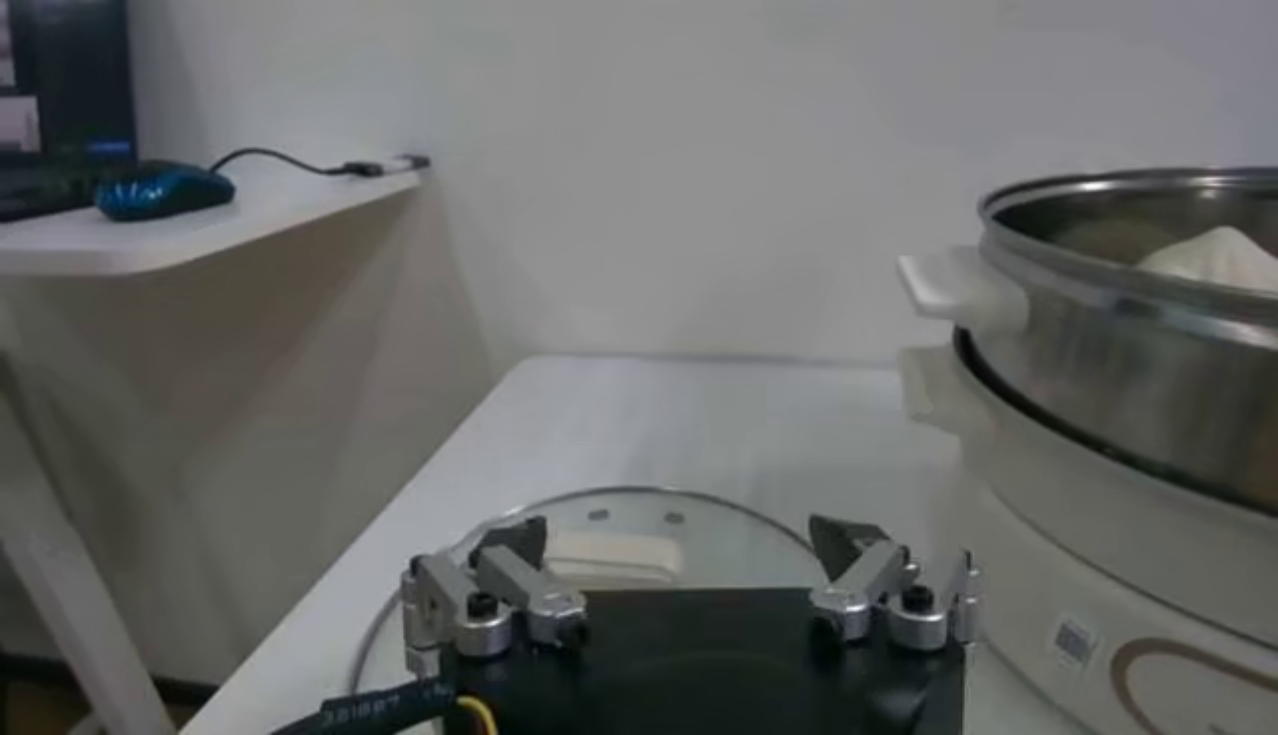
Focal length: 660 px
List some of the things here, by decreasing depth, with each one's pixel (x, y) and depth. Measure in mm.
1. blue computer mouse: [152, 190]; 463 mm
2. white cloth: [1221, 256]; 343 mm
3. white electric cooker: [1137, 602]; 263 mm
4. metal steamer pot: [1171, 378]; 226 mm

